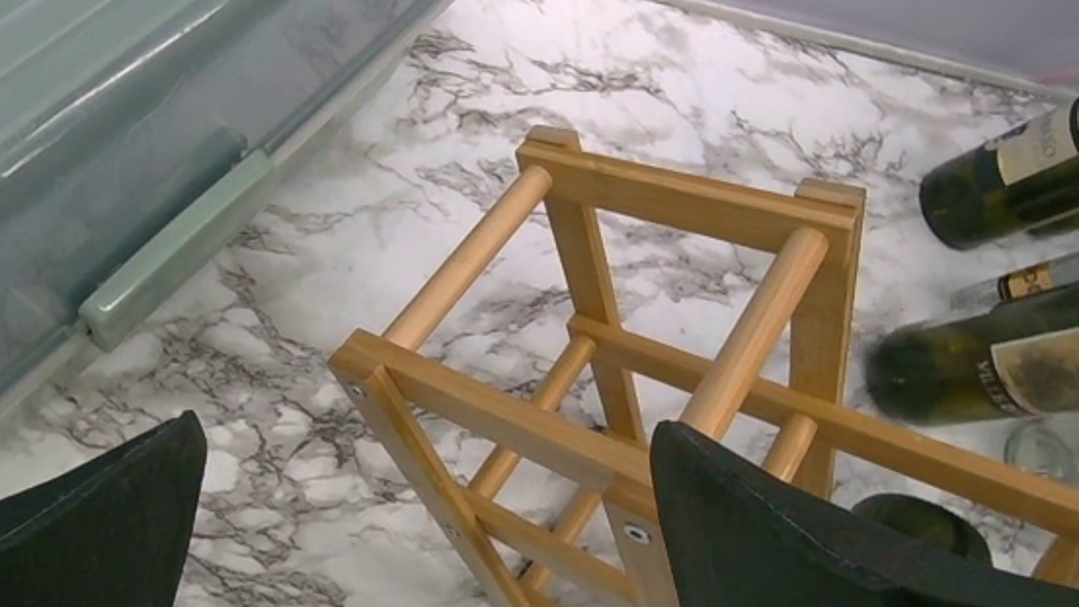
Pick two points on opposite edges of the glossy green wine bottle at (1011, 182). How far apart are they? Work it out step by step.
Physical size ~ 6.9 cm
Opposite edges: (993, 141), (1031, 227)
Size in pixels = sqrt((1031 - 993)**2 + (227 - 141)**2) = 94 px
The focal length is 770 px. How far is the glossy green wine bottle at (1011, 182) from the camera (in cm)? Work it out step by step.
Depth = focal length * physical size / size in pixels = 770 * 6.9 / 94 = 56.5 cm
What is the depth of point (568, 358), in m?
0.36
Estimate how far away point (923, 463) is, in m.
0.29
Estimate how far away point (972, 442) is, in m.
0.57
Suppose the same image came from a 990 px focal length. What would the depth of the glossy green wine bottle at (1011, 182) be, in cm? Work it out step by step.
Depth = focal length * physical size / size in pixels = 990 * 6.9 / 94 = 72.7 cm
